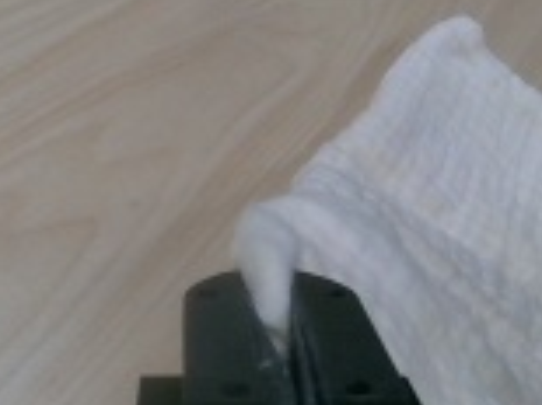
### When you look at this picture and think about how far things are from the camera, which would you say is nearer, the spot at [239, 336] or the spot at [295, 99]?
the spot at [239, 336]

### Looking at this photo, would you say the spot at [78, 298] is nearer to the camera than the spot at [298, 96]? Answer yes or no.
yes

### How far is the spot at [347, 12] from me, looking through this camera, in mm?
330 millimetres

### Estimate how far from the lens the spot at [1, 169] is. I need it in mm.
209 millimetres

### Is the separation between the spot at [12, 141] and the camera under 300 millimetres? Answer yes or no.
yes

